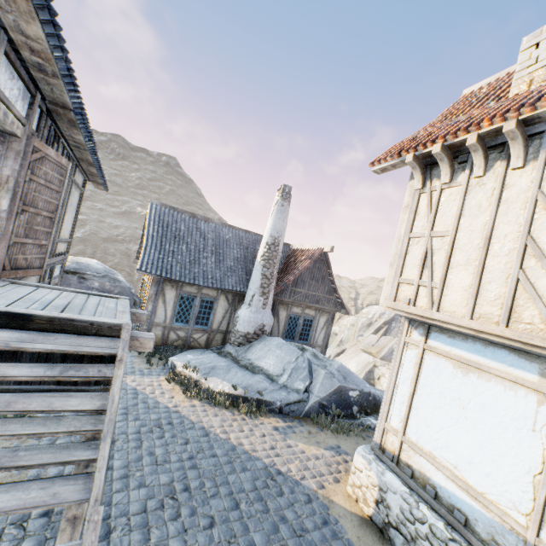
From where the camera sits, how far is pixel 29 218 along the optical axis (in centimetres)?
441

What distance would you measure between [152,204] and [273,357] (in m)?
8.50

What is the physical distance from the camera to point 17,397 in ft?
7.94

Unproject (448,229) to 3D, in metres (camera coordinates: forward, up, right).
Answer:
(4.69, 0.74, 3.01)

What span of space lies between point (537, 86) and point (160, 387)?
35.3ft

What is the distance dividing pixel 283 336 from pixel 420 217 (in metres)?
9.25

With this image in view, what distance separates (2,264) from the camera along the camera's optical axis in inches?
160

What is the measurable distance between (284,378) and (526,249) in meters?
7.71

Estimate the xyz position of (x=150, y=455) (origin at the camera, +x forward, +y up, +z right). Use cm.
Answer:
(548, -366, -246)

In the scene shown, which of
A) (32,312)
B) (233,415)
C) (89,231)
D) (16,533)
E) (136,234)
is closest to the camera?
(32,312)

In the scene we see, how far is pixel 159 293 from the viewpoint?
10906mm

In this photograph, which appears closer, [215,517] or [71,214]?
[215,517]

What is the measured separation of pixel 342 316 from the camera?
162 feet

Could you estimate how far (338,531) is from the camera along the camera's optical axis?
479cm

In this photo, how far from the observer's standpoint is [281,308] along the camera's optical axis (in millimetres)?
13031

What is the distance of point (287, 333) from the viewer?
43.8 feet

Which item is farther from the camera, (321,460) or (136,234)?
(136,234)

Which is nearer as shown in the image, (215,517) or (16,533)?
(16,533)

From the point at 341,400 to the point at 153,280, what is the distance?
27.1ft

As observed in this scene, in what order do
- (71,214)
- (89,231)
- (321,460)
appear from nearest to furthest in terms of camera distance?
(321,460) → (71,214) → (89,231)

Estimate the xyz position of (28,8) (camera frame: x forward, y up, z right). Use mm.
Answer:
(2375, 2297, -2126)

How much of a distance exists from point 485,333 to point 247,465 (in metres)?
5.22

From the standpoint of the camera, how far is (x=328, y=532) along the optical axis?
4707mm
